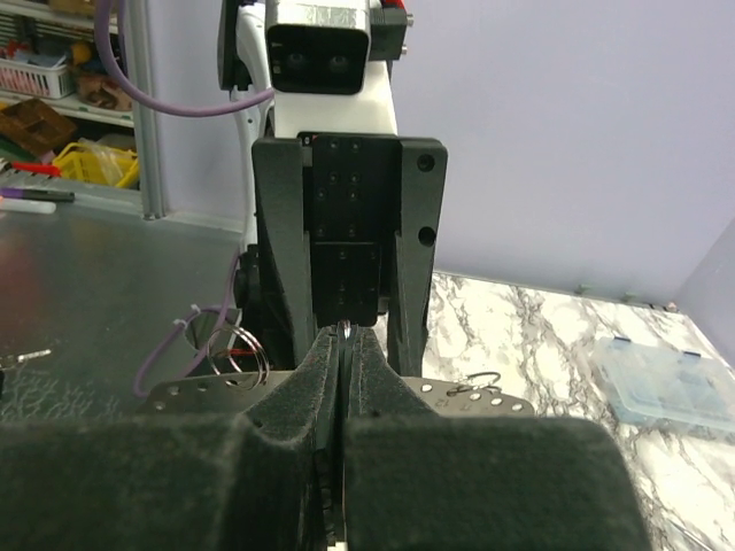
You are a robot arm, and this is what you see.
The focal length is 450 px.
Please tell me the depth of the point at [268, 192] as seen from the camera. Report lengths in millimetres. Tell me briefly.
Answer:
The point at [268, 192] is at a depth of 191 millimetres.
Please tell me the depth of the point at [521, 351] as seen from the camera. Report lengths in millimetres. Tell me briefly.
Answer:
The point at [521, 351] is at a depth of 695 millimetres.
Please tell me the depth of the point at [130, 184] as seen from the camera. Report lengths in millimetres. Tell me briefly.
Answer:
The point at [130, 184] is at a depth of 1942 millimetres.
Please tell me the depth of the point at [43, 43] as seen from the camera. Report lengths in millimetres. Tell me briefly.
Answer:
The point at [43, 43] is at a depth of 2125 millimetres.
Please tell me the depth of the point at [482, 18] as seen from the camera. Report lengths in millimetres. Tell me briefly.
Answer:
The point at [482, 18] is at a depth of 644 millimetres.
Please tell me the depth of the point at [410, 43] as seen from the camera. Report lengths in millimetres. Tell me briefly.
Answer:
The point at [410, 43] is at a depth of 664 millimetres.
